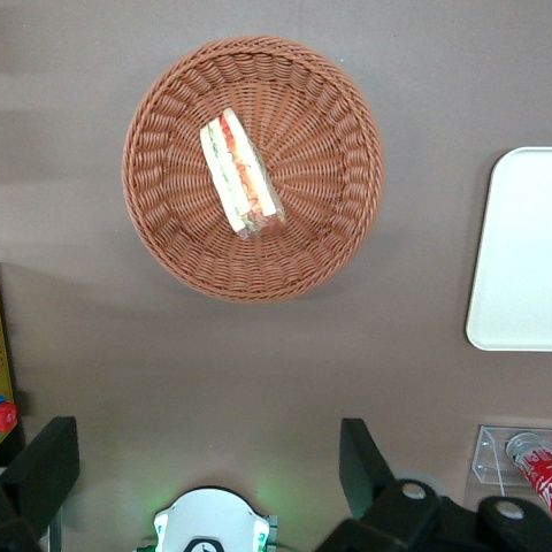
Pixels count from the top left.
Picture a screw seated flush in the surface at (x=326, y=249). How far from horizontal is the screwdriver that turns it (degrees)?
33°
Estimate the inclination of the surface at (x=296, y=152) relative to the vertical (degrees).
86°
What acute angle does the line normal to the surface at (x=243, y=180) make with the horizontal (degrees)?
48°
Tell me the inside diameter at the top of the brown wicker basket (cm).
27.4 centimeters
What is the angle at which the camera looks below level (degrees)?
72°
